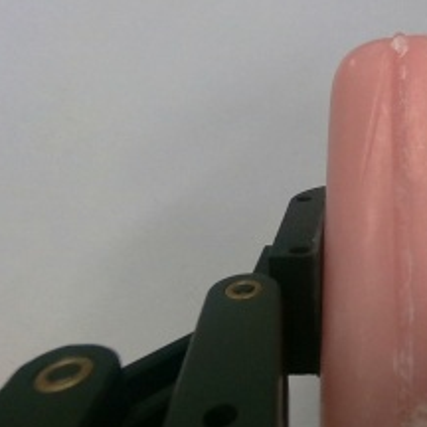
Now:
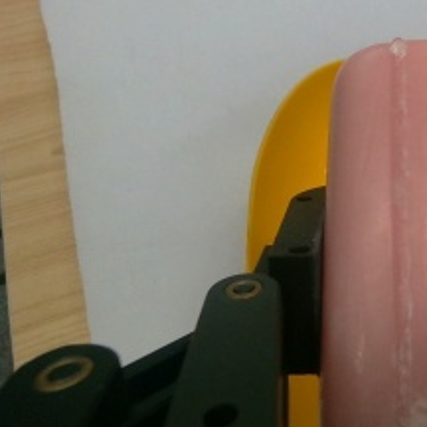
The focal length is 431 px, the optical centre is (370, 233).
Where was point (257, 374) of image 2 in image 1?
on the gripper
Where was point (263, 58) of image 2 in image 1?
out of view
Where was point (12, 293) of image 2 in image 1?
out of view
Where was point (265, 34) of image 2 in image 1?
out of view
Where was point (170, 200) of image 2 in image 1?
out of view
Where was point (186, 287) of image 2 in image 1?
out of view
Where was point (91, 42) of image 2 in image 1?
out of view
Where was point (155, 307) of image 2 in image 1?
out of view
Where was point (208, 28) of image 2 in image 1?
out of view
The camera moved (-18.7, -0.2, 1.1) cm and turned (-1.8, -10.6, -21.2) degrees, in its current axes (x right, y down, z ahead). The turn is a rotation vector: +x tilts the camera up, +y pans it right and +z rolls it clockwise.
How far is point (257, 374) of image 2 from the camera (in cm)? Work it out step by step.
Same point in image 1: it moves with the camera, so can't triangulate
Depth by eye ~ 5.7 cm
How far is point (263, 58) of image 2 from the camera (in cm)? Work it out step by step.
Same point in image 1: out of view, so can't triangulate
Depth by eye ~ 20.2 cm
